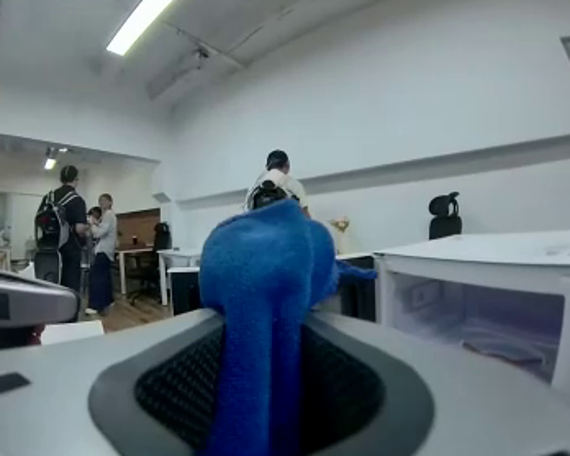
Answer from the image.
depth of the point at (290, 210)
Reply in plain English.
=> Looks like 0.12 m.
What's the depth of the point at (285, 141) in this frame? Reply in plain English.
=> 2.41 m.
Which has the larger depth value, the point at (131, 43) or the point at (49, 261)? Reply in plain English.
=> the point at (49, 261)
